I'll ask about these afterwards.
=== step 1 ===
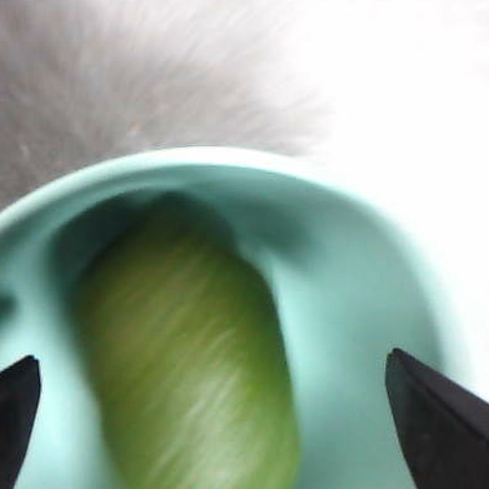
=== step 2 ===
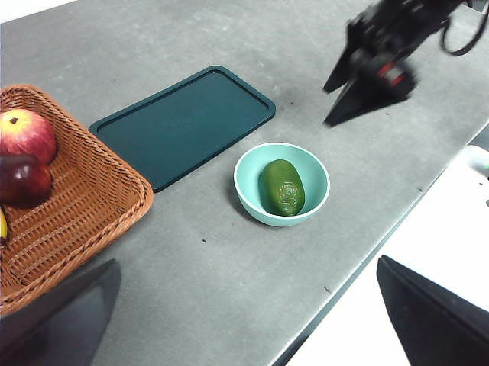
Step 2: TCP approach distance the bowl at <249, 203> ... 284 mm.
